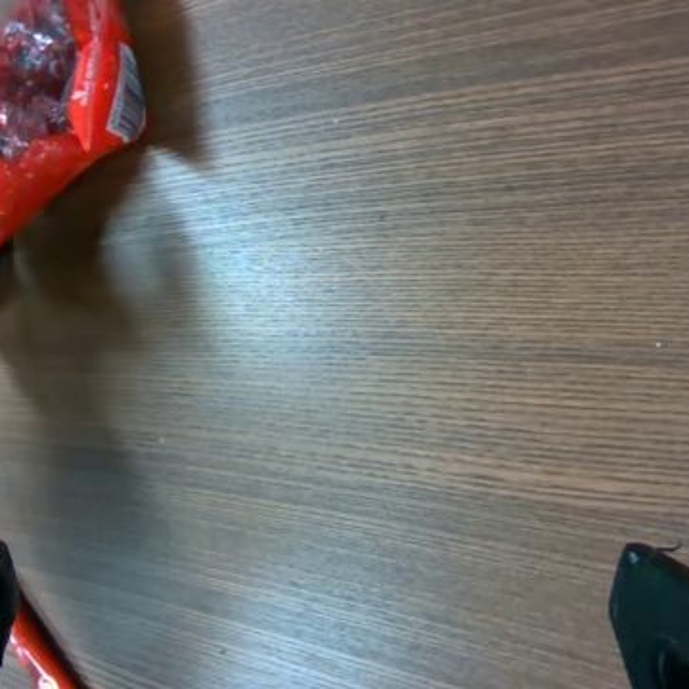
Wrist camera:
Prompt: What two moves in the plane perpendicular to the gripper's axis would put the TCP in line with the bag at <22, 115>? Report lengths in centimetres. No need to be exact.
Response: 13 left, then 5 up

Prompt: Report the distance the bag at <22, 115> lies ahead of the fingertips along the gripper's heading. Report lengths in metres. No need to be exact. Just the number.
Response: 0.22

